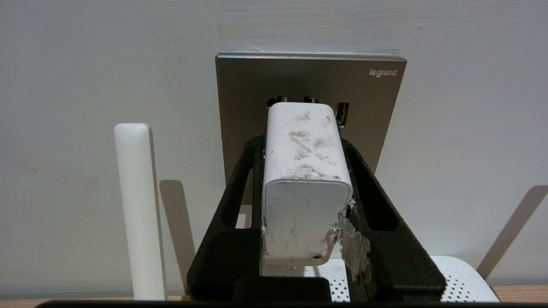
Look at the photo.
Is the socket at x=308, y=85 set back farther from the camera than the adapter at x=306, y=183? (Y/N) Y
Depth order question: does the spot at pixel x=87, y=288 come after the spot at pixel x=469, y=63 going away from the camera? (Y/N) Y
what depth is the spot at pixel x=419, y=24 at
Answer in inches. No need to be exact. Maybe 5 in.
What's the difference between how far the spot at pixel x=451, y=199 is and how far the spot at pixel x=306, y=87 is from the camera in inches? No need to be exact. 2 in.
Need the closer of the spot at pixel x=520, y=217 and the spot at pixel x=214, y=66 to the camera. The spot at pixel x=214, y=66 is closer to the camera.
